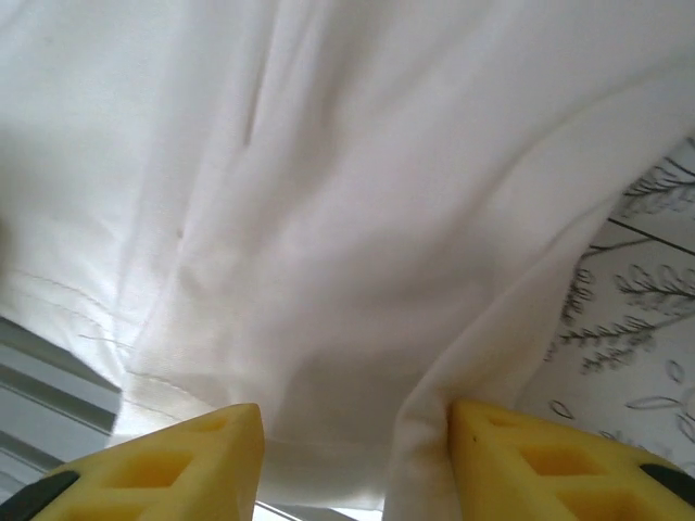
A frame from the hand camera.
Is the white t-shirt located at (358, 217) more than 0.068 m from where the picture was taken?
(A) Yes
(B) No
A

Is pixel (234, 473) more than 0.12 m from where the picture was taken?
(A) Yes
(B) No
B

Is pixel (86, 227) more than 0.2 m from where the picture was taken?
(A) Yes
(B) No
B

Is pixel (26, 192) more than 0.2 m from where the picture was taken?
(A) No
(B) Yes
A

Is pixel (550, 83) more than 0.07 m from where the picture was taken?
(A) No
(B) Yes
B

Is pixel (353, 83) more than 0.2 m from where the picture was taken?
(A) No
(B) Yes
A

